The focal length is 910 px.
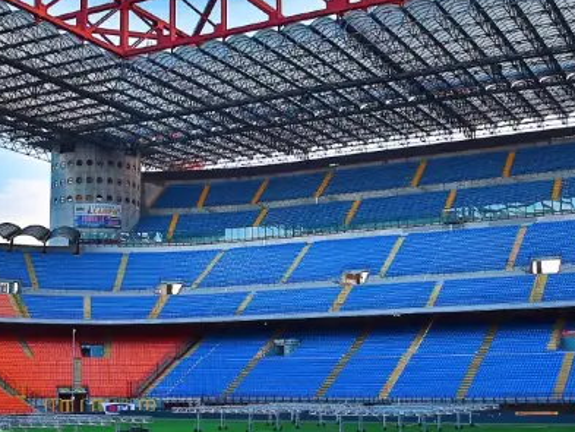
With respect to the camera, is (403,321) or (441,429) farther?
(403,321)

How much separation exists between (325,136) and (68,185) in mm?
21859

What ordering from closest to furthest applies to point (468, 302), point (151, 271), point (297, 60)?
point (297, 60) < point (468, 302) < point (151, 271)

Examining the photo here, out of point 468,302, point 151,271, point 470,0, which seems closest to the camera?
point 470,0

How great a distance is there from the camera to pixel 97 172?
2962 inches

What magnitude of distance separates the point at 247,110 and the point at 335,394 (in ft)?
65.0

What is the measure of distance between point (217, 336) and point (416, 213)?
61.7ft

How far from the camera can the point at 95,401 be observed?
208 feet

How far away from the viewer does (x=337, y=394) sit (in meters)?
58.0

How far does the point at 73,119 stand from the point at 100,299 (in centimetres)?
1534

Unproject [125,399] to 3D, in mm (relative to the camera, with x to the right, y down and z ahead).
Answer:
(-11475, 12897, 63930)

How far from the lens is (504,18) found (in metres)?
45.9

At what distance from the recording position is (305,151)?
76022 millimetres

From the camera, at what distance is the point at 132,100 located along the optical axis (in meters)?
59.4

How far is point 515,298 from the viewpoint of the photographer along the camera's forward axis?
5983 centimetres

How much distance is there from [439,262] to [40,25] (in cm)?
3396

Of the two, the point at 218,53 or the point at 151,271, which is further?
the point at 151,271

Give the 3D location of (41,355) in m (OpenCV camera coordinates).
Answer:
(-18.58, 10.49, 68.11)

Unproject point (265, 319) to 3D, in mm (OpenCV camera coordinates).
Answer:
(-1638, 7574, 66682)

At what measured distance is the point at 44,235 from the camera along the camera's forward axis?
74.7 meters

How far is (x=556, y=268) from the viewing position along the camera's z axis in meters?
62.2

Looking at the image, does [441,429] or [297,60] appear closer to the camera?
[441,429]

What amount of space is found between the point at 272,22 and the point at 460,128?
97.6 feet
